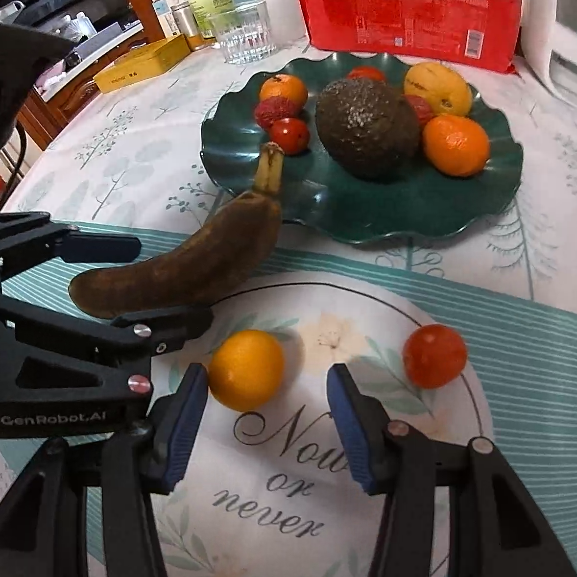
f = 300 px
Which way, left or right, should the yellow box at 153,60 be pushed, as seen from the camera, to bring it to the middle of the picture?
right
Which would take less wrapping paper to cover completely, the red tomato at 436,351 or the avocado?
the red tomato
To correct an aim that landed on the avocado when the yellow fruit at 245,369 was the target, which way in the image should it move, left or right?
left
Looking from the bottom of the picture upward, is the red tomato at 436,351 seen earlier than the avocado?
yes
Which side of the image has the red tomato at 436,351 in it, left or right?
right
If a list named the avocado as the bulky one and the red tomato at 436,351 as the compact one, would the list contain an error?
no
